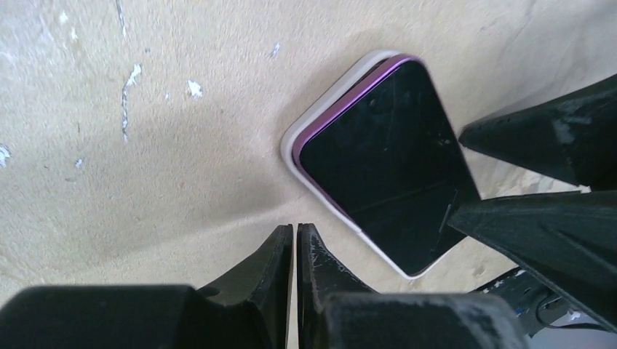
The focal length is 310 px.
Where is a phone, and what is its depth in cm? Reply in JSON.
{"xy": [371, 149], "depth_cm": 14.8}
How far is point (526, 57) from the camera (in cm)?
18.9
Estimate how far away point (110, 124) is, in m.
0.120
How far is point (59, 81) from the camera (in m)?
0.108
